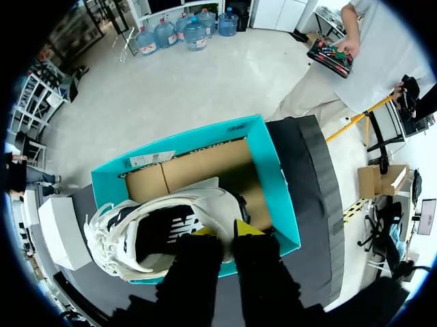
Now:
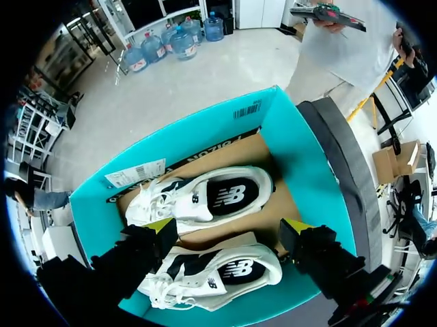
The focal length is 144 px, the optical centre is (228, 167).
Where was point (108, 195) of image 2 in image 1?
[122, 171]
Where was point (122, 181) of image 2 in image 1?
[139, 162]
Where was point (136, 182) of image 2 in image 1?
[147, 164]
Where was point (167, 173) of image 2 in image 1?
[172, 160]
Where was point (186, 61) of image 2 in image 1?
[195, 52]
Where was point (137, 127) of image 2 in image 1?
[139, 109]
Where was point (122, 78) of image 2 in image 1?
[130, 58]
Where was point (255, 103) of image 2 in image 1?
[243, 124]
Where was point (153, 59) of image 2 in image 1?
[163, 45]
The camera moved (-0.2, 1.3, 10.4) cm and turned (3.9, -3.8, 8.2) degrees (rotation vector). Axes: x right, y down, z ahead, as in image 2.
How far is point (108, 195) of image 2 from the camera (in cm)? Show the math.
Same point in image 1: (122, 171)
Lens distortion: too large to triangulate
Depth: about 22.5 cm
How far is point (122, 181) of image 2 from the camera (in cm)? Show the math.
Same point in image 1: (139, 162)
Lens distortion: too large to triangulate
Depth: about 20.7 cm
